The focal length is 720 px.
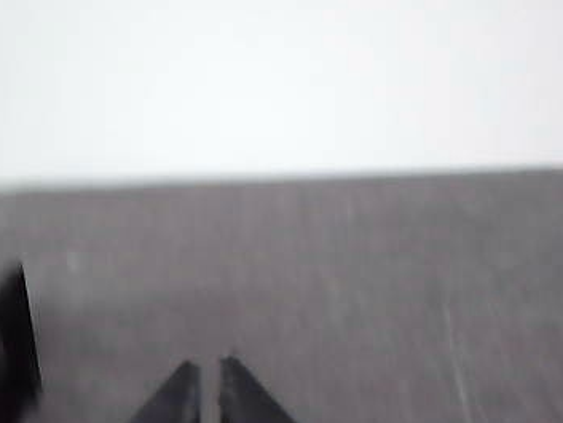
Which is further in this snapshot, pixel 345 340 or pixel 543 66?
pixel 543 66

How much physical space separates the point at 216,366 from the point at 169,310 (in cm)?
7.6

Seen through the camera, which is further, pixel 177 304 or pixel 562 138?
pixel 562 138

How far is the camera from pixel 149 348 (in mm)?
442

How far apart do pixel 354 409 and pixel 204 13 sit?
430 millimetres

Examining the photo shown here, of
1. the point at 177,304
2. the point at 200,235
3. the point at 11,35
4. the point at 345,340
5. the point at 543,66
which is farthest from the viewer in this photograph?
the point at 543,66

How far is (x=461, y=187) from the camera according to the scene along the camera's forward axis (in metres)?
0.717

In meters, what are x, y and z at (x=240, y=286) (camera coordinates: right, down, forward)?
(-0.030, 0.054, 0.520)

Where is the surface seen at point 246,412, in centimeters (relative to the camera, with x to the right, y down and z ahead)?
(-0.5, 2.9, 10.4)

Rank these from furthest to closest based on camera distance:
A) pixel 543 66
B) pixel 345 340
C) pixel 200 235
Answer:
pixel 543 66 > pixel 200 235 > pixel 345 340

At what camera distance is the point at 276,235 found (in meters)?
0.607

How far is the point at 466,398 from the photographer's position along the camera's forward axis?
40.1 centimetres

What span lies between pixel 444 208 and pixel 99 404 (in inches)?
15.01

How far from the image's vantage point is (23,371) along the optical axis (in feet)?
1.239

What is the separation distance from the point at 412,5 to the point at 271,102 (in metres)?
0.160

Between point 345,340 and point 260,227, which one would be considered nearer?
point 345,340

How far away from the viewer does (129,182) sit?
73.0cm

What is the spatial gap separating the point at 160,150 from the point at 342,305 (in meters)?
0.312

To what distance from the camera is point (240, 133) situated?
73.0 centimetres

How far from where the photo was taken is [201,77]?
70.5 cm

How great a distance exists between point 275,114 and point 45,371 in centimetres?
38.7

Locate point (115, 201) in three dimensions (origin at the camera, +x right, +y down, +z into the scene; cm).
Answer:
(-15.9, -0.9, 68.1)

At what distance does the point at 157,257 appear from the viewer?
565 millimetres
